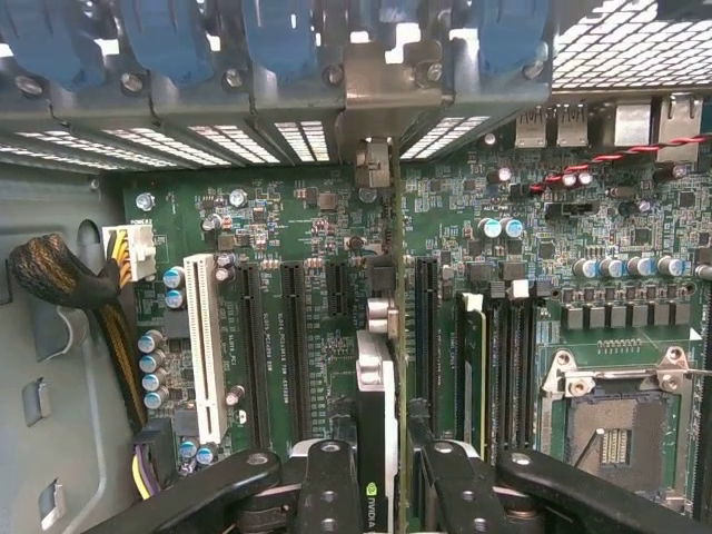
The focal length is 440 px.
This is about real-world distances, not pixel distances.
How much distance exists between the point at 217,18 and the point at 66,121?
0.04 metres

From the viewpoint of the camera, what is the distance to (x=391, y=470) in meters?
0.13

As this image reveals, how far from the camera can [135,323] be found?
201 millimetres

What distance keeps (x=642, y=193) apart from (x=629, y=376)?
87mm

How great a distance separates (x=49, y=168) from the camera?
15.7cm

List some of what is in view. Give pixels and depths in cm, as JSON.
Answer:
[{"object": "gpu", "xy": [376, 378], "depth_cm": 13.6}]

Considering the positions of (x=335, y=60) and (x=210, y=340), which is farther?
(x=210, y=340)

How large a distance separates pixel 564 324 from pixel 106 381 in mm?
212

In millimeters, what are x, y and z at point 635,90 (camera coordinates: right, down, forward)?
(105, -68, 162)

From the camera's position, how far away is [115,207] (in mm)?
202

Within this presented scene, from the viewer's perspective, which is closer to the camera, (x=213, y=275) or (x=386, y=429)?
(x=386, y=429)

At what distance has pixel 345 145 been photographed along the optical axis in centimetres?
14.0

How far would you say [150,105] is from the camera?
0.09 meters

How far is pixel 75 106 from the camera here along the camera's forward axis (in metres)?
0.09

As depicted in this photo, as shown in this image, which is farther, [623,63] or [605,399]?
[605,399]

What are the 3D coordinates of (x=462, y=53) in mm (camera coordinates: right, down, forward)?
(22, -44, 88)

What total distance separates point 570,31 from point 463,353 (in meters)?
0.14

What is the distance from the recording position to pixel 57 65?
77mm
